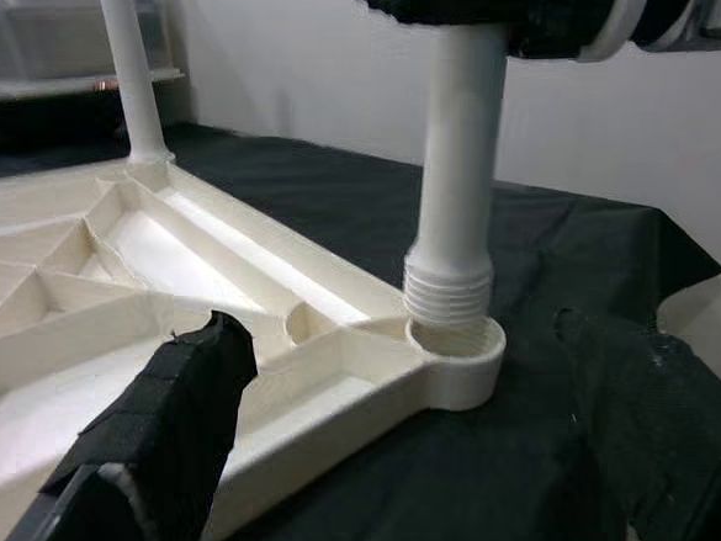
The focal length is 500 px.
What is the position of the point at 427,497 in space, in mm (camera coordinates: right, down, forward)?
(29, 99, 217)

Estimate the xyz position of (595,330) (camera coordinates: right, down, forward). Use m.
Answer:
(0.042, 0.011, 0.089)

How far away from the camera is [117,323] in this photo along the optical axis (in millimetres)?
311

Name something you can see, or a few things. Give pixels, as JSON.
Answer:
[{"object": "socket", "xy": [461, 355]}]

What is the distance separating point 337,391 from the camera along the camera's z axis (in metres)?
0.267

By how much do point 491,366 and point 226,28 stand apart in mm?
759

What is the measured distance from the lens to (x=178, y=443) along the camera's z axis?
0.070 metres

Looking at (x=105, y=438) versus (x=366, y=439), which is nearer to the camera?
(x=105, y=438)

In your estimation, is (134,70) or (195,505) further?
(134,70)

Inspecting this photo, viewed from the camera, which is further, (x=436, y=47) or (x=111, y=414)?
(x=436, y=47)

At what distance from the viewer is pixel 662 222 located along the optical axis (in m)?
0.558

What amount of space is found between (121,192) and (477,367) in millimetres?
440

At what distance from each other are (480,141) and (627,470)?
0.612ft

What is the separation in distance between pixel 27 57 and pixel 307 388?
2.243 feet

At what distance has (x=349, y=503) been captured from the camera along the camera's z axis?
8.46 inches

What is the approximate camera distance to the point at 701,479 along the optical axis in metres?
0.060

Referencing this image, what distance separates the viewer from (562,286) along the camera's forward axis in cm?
39.6

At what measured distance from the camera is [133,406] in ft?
0.224
